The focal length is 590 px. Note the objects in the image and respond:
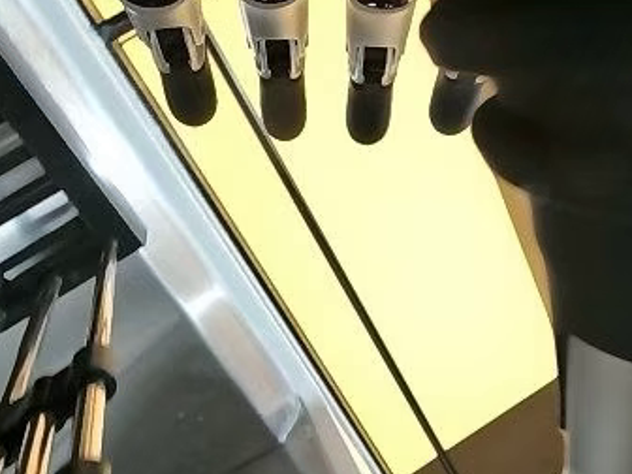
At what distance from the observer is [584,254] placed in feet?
0.22

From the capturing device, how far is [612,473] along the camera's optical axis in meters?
0.08

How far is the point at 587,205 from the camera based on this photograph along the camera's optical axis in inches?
2.51

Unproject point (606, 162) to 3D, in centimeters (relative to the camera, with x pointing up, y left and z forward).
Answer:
(0.7, -2.9, 5.9)

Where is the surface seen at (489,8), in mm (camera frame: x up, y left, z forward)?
(22, -17, 59)

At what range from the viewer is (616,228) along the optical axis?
0.06 metres

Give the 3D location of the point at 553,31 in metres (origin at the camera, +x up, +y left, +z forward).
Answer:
(0.019, -0.022, 0.055)

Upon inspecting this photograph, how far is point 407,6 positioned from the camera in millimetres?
154

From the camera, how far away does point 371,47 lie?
174 mm

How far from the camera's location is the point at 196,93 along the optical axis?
17.4cm

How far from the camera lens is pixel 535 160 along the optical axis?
65mm

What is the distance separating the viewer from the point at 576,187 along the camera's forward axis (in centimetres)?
6.3
